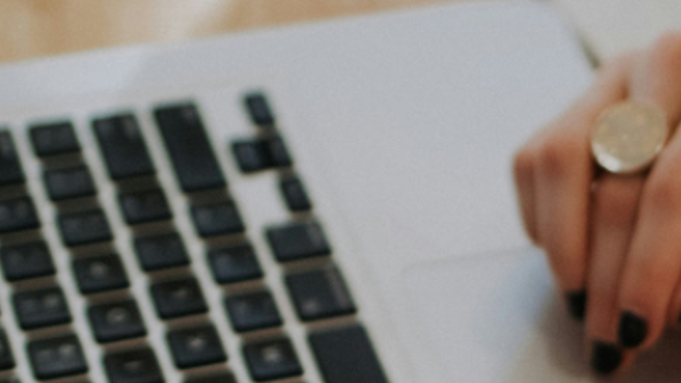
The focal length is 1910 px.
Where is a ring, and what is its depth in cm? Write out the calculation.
Location: (628, 135)
Endpoints: (596, 161), (662, 110)
Apparent size = sqrt((662 - 596)^2 + (161 - 110)^2) = 83 px
True size: about 2.6 cm
Distance from the camera = focal length * true size / apparent size = 1910 * 2.6 / 83 = 59.8 cm
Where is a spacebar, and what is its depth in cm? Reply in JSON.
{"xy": [354, 378], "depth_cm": 58.2}
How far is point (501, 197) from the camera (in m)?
0.647
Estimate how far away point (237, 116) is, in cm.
64.6
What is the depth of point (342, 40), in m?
0.684
